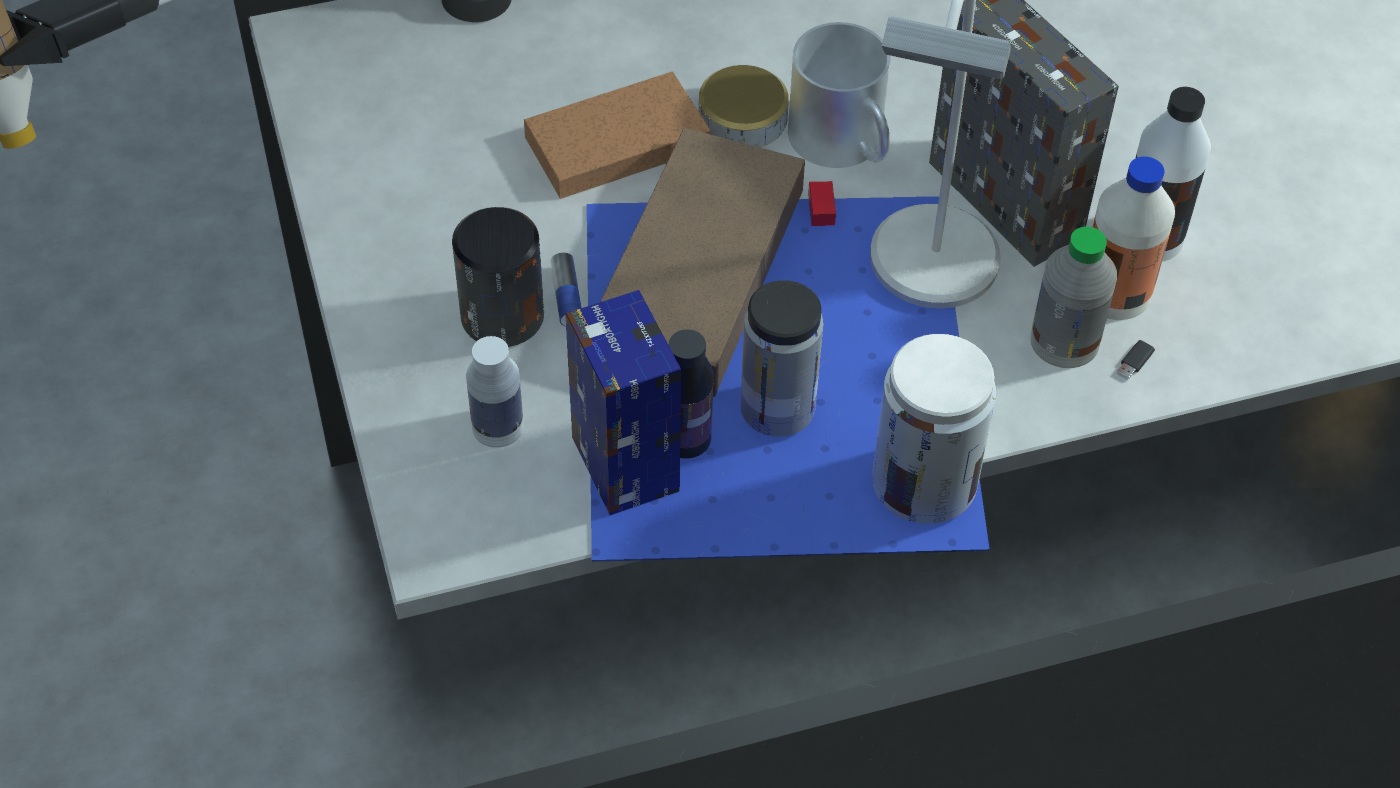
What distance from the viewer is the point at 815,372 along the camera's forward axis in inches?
72.41

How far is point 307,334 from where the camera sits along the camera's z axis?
2.594 metres

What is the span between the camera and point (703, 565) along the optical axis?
273.0cm

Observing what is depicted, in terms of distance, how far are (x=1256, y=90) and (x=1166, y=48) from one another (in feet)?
0.322

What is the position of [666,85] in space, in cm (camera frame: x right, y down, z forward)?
(-3.2, -29.3, 210.6)

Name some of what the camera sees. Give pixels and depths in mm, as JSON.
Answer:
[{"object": "bottle", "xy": [494, 394], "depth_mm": 1824}, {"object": "block", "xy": [822, 203], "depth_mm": 2027}]

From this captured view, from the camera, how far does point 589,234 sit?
2025mm

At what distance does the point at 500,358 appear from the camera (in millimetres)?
1807

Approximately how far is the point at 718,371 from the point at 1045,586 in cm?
95.2

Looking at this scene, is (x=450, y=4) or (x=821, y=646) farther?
(x=821, y=646)

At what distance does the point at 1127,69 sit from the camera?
7.102ft

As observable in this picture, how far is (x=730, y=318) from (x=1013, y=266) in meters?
0.282

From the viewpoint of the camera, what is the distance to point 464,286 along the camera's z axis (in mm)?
1894

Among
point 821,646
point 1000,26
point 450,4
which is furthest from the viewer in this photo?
point 821,646

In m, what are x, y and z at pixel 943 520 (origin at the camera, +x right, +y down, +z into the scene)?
(0.201, 0.105, 1.833)

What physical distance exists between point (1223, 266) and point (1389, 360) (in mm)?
169

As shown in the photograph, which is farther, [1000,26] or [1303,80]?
[1303,80]

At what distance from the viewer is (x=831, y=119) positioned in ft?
6.660
